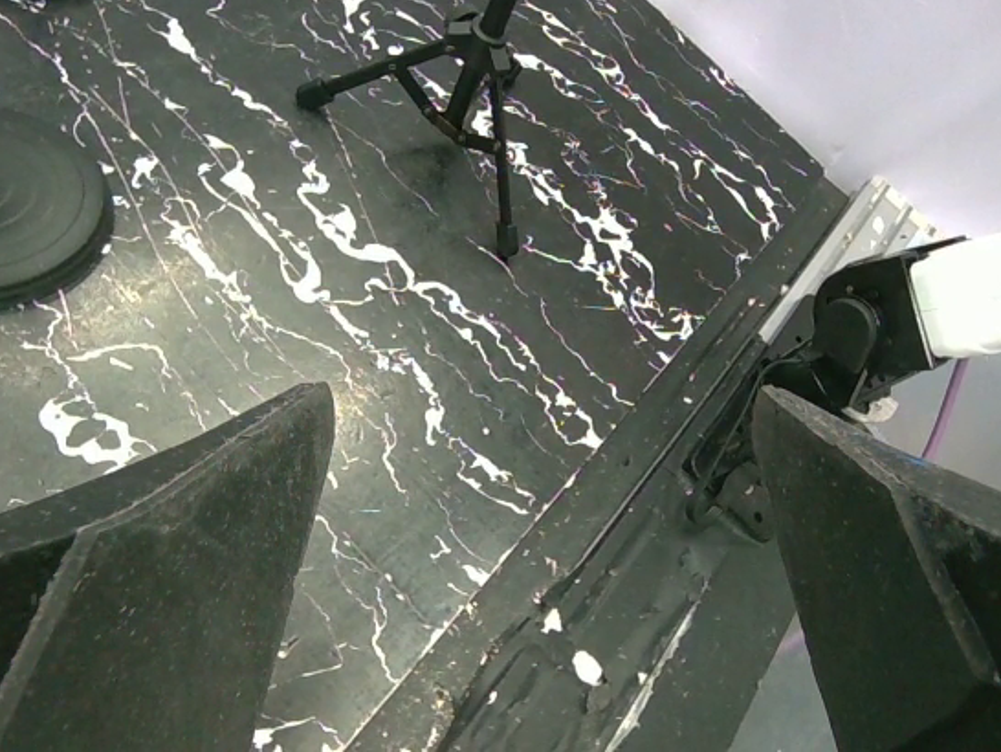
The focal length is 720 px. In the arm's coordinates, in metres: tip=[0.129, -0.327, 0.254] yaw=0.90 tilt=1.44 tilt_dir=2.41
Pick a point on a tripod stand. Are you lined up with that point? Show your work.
Tripod stand: pixel (475, 46)
Going straight down, the gripper lands at: (336, 599)
Error right in the image ≈ 0.015 m
Error up in the image ≈ 0.279 m
Image right, in the arm's axes = (cos(yaw), sin(yaw)) = (cos(0.90), sin(0.90)) = (0.622, 0.783)
Image up, in the arm's axes = (-sin(yaw), cos(yaw)) = (-0.783, 0.622)
Move = error right × image right + error up × image up = 0.015 × (0.622, 0.783) + 0.279 × (-0.783, 0.622) = (-0.209, 0.185) m
Goal = tip + move = (0.129, -0.327) + (-0.209, 0.185) = (-0.080, -0.142) m
Distance to move = √((-0.209)² + 0.185²) = 0.279 m
Lined up (within 0.02 m)? 0.279 ≥ 0.02, so no
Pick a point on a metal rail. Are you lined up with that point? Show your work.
Metal rail: pixel (675, 479)
Going straight down, the gripper lands at: (336, 599)
Error right in the image ≈ 0.192 m
Error up in the image ≈ 0.085 m
Image right, in the arm's axes = (cos(yaw), sin(yaw)) = (cos(0.90), sin(0.90)) = (0.622, 0.783)
Image up, in the arm's axes = (-sin(yaw), cos(yaw)) = (-0.783, 0.622)
Move = error right × image right + error up × image up = 0.192 × (0.622, 0.783) + 0.085 × (-0.783, 0.622) = (0.053, 0.203) m
Goal = tip + move = (0.129, -0.327) + (0.053, 0.203) = (0.182, -0.124) m
Distance to move = √(0.053² + 0.203²) = 0.210 m
Lined up (within 0.02 m)? 0.210 ≥ 0.02, so no
